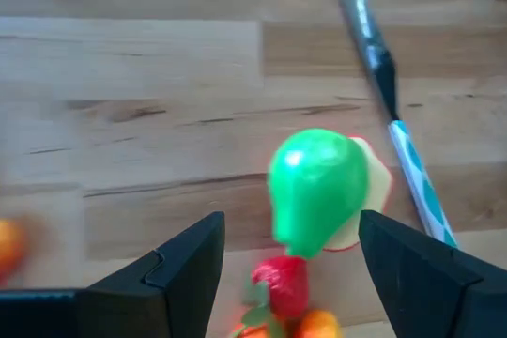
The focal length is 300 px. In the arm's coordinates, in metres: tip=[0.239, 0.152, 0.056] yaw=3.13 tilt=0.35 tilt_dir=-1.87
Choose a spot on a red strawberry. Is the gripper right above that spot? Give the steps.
Red strawberry: at (280, 271)
Going straight down, the gripper lands at: (290, 212)
Offset right in the picture ≈ -0.002 m
Offset up in the picture ≈ -0.034 m
Picture right, in the arm's axes = (cos(yaw), sin(yaw)) = (cos(3.13), sin(3.13)) = (-1.000, 0.012)
Picture up, in the arm's axes = (-sin(yaw), cos(yaw)) = (-0.012, -1.000)
Move = offset right × picture right + offset up × picture up = -0.002 × (-1.000, 0.012) + (-0.034) × (-0.012, -1.000) = (0.002, 0.034) m
New position = tip + move = (0.239, 0.152) + (0.002, 0.034) = (0.241, 0.186) m
Length of the move = √(0.002² + 0.034²) = 0.034 m
Lined up (within 0.02 m)? 0.034 ≥ 0.02, so no
